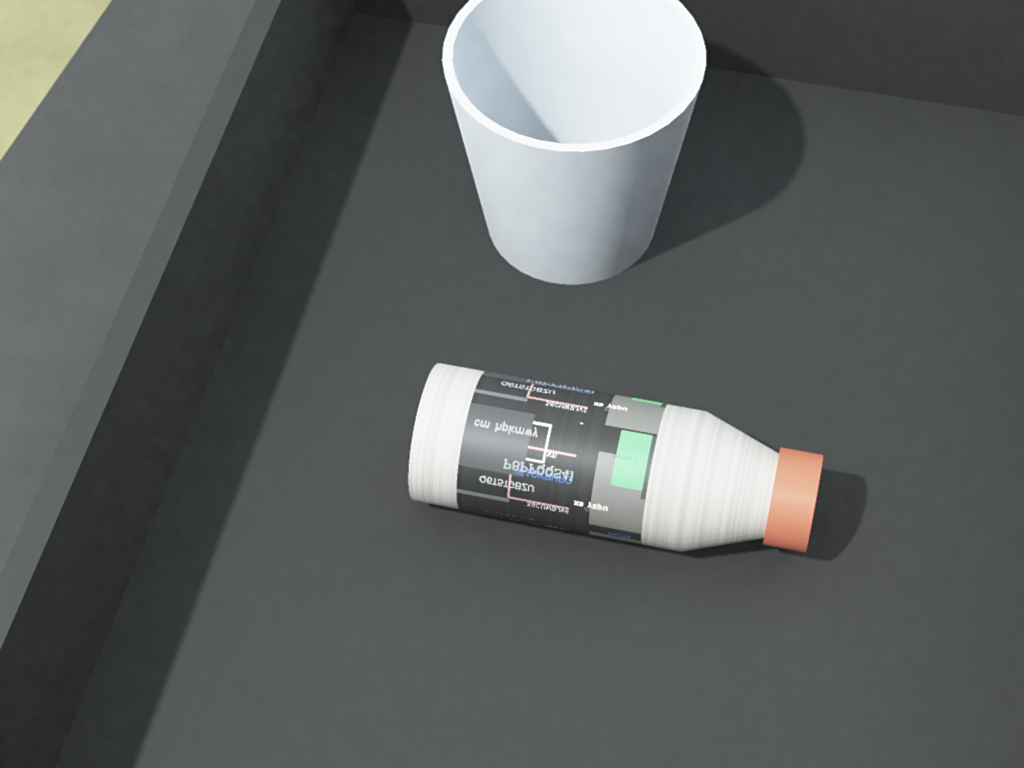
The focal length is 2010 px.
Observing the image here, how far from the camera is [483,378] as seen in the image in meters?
0.616

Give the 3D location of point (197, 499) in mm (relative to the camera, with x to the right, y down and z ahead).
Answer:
(-100, 37, 641)

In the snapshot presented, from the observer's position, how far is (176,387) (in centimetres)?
63.5

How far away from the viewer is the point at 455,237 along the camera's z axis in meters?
0.704

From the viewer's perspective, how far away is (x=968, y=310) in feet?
2.237

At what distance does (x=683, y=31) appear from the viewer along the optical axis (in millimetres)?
654

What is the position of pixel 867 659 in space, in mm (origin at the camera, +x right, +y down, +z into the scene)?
(107, 83, 604)

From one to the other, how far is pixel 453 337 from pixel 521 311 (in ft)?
0.083

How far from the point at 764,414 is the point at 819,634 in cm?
8.2

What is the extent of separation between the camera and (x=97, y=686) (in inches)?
23.70

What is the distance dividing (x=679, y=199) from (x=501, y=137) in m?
0.109

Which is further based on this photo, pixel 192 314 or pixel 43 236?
pixel 43 236

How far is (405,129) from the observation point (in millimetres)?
735

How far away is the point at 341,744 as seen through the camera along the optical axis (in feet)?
1.935

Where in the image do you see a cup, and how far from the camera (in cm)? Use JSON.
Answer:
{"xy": [573, 99], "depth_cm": 70.3}

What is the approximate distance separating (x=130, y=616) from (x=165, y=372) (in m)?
0.076

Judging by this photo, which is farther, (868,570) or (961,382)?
(961,382)

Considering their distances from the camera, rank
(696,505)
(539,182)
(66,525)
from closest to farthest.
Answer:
(66,525), (696,505), (539,182)
